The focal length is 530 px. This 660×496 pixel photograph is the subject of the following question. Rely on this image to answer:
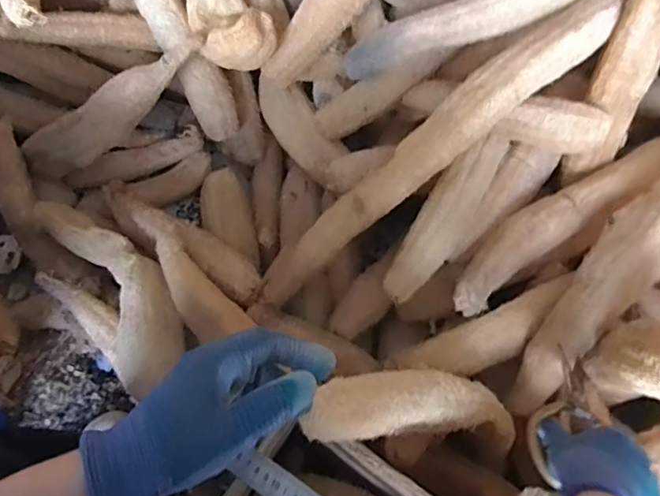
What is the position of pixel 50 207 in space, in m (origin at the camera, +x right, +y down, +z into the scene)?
(-0.425, -0.061, 0.771)

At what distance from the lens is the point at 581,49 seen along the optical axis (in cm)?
65.0

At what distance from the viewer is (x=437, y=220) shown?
72.4 cm

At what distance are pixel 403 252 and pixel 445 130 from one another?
0.166 m

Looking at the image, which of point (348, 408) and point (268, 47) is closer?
point (348, 408)

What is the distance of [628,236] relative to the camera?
665 mm

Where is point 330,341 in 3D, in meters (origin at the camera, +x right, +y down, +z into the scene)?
(-0.001, 0.130, 0.760)

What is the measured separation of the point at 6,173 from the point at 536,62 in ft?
2.528

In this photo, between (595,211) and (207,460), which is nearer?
(207,460)

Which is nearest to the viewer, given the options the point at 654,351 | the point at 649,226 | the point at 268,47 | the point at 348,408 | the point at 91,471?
the point at 91,471

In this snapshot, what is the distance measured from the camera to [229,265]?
2.503ft

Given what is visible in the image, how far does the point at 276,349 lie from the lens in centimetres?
33.2

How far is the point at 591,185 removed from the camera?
2.475 feet

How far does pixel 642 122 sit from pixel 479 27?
16.80 inches

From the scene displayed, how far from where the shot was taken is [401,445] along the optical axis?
0.652m

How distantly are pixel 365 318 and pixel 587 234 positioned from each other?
32.9 centimetres

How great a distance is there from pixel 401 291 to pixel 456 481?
230 mm

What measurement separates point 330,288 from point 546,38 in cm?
44.6

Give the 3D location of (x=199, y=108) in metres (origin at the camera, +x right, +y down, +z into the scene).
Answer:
(-0.219, -0.235, 0.868)

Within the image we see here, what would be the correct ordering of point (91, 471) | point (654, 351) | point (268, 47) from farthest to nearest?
1. point (268, 47)
2. point (654, 351)
3. point (91, 471)

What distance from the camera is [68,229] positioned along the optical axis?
75.5 centimetres

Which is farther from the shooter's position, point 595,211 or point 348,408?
point 595,211

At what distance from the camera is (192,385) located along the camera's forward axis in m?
0.305
